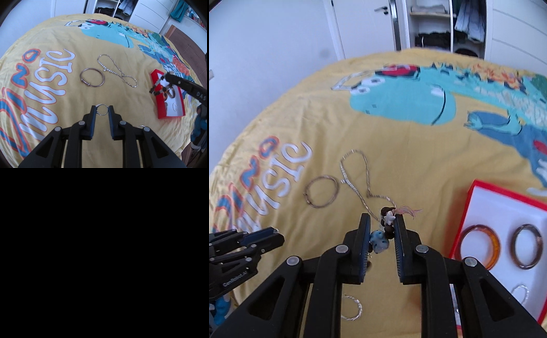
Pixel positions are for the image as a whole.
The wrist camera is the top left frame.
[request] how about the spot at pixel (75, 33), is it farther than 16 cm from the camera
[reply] Yes.
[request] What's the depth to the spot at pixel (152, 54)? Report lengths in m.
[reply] Around 0.413 m.
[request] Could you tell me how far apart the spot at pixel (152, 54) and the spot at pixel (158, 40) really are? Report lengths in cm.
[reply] Around 65.8 cm.
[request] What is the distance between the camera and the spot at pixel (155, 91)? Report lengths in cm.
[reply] Around 25.6 cm.
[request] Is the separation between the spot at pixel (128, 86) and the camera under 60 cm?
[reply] Yes.
